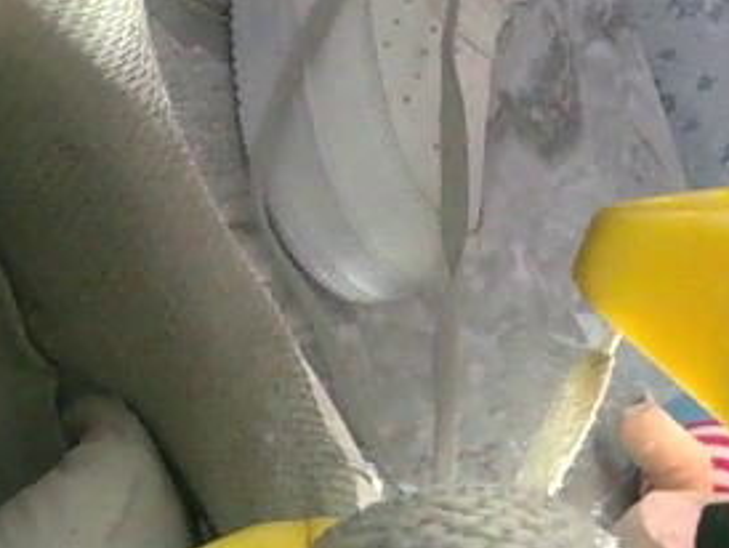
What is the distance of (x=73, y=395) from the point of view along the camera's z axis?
0.541 ft

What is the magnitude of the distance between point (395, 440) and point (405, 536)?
27.7 centimetres

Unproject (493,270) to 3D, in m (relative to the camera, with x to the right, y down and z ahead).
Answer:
(0.051, -0.002, 0.429)

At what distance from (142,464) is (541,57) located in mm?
425

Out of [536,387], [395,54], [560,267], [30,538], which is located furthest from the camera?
[560,267]

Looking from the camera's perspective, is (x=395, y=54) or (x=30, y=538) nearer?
(x=30, y=538)

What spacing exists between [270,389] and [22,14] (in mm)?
58

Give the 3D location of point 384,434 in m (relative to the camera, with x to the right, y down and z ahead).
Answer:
(0.006, 0.051, 0.338)

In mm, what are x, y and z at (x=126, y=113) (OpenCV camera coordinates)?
(-32, -22, 138)

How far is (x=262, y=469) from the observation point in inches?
5.46

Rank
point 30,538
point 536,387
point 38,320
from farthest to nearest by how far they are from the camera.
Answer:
1. point 536,387
2. point 38,320
3. point 30,538

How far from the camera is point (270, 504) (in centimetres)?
13.7

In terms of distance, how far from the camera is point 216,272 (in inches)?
5.64

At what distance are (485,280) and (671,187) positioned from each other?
28.2cm

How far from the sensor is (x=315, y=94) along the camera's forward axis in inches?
11.61

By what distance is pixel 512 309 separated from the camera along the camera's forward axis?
43.3cm

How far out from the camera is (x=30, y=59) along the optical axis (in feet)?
0.42

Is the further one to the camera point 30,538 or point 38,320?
point 38,320

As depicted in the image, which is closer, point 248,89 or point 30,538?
point 30,538

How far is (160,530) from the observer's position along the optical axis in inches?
5.85

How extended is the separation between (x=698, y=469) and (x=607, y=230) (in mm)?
297

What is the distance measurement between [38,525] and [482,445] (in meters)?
0.27

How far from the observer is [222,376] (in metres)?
0.14
